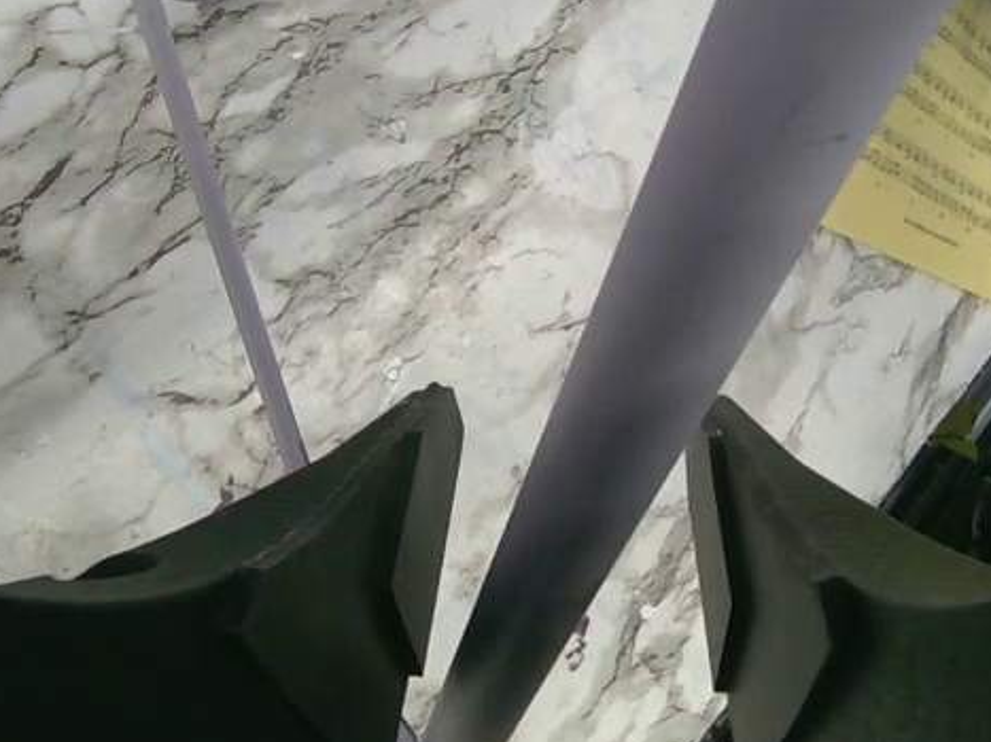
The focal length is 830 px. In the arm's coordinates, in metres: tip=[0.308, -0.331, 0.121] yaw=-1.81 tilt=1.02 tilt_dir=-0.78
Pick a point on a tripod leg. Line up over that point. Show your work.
Tripod leg: at (219, 232)
Going straight down, the gripper lands at: (332, 360)
Gap right in the picture ≈ -0.029 m
Gap up in the picture ≈ 0.035 m
Picture right, in the arm's axes = (cos(yaw), sin(yaw)) = (cos(-1.81), sin(-1.81)) = (-0.237, -0.972)
Picture up, in the arm's axes = (-sin(yaw), cos(yaw)) = (0.972, -0.237)
Move = gap right × picture right + gap up × picture up = -0.029 × (-0.237, -0.972) + 0.035 × (0.972, -0.237) = (0.041, 0.020) m
Target = tip + move = (0.308, -0.331) + (0.041, 0.020) = (0.349, -0.311) m
Distance to move = √(0.041² + 0.020²) = 0.046 m
Lined up before the move (within 0.02 m)? 0.046 ≥ 0.02, so no
